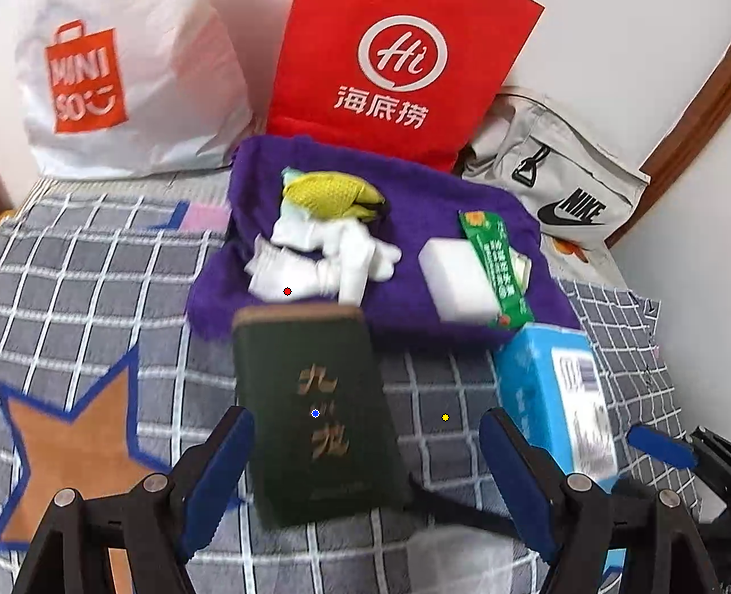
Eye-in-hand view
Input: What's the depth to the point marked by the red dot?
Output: 256 millimetres
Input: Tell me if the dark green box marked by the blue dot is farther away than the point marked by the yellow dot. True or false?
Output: false
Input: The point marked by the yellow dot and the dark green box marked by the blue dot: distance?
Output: 130 millimetres
